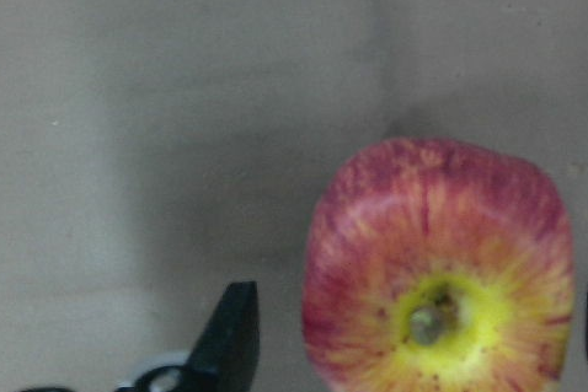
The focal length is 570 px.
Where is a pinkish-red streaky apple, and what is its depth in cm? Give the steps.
Position in the image: (442, 274)
Edge pixels: (305, 274), (572, 274)
Span in pixels = 572 - 305 = 267 px
Actual span ≈ 5.4 cm
Depth = focal length × actual span / span in pixels = 570 × 5.4 / 267 = 11.5 cm
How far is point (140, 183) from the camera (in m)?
0.18
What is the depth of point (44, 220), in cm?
18.1
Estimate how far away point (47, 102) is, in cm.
17.6
